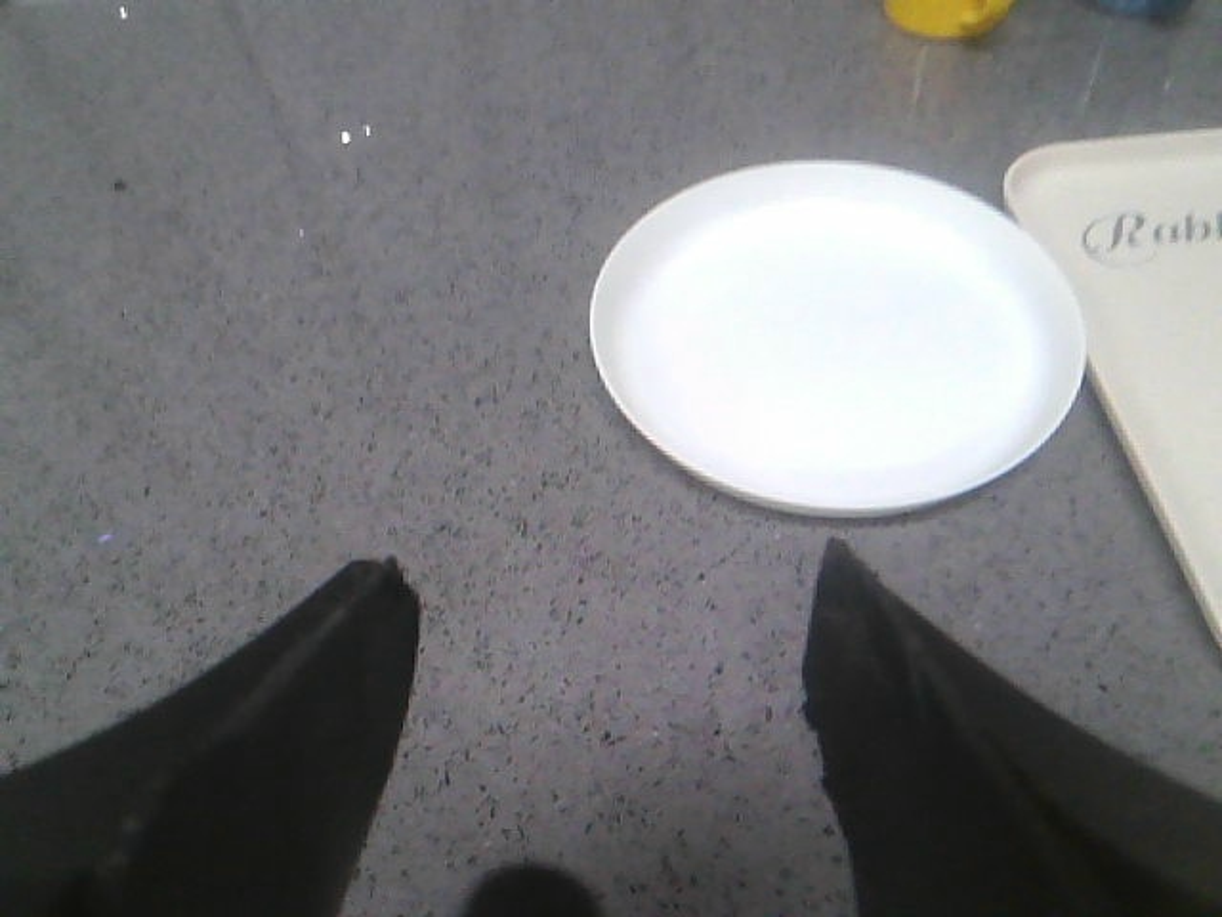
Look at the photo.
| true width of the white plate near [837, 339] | 18.2cm |
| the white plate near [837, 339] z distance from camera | 37.9cm |
